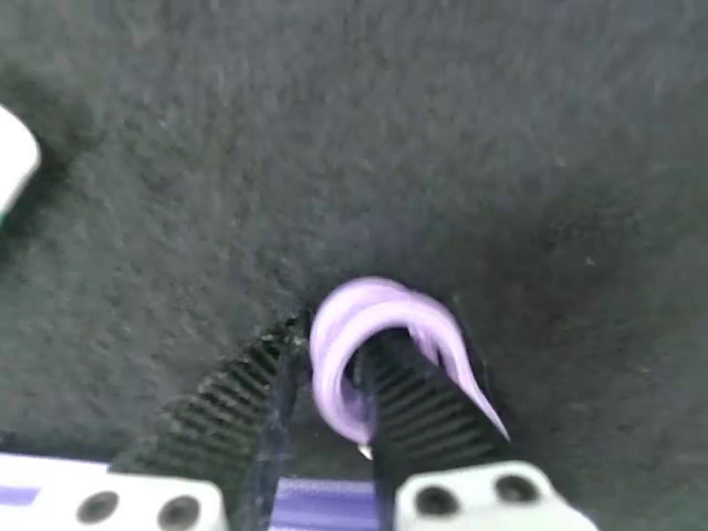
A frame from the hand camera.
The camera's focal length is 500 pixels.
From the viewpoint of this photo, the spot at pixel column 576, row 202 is 101 mm away.
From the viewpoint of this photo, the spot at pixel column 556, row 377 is 124 mm away.
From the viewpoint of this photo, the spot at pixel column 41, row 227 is 123 mm away.
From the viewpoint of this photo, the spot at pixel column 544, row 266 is 109 mm away.
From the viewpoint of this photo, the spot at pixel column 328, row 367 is 112 mm away.
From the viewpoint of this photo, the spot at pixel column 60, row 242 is 125 mm away.
